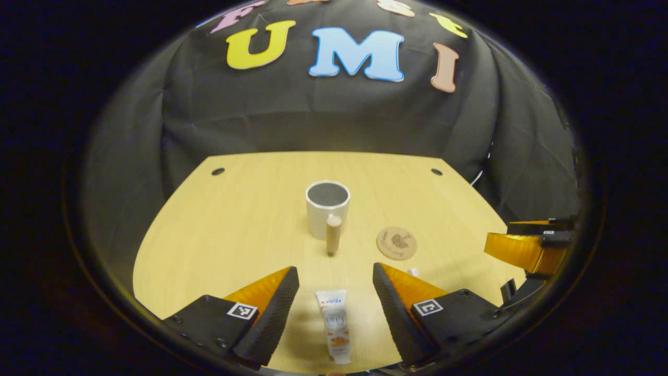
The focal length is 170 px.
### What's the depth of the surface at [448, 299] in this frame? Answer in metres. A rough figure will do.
0.06 m

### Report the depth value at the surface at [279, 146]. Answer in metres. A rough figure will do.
0.70 m

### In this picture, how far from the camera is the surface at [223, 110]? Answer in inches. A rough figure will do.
21 in

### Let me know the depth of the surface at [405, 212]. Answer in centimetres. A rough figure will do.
43 cm

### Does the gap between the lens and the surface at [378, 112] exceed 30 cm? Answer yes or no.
Yes

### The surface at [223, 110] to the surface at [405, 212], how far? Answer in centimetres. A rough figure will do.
84 cm

